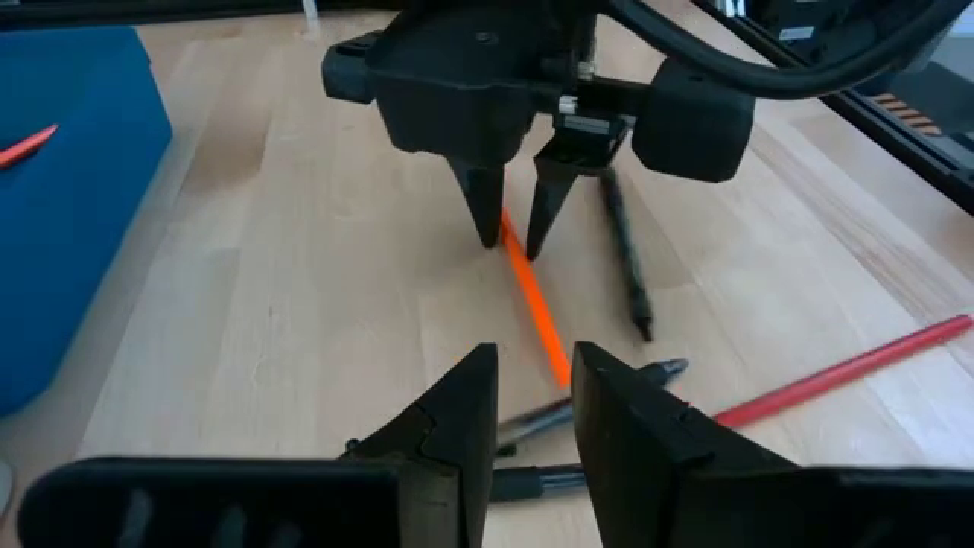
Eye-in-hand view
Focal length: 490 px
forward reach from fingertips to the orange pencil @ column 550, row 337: 4.3 in
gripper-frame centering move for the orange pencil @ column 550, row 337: right: 0.7 in, down: 1.9 in
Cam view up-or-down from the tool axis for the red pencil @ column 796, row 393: down
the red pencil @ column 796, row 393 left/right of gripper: right
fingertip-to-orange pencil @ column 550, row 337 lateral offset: right: 0.7 in
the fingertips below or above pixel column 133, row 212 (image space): below
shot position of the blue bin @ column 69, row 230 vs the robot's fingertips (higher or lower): higher
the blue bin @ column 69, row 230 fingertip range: 9.5 in
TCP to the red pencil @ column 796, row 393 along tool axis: 3.2 in
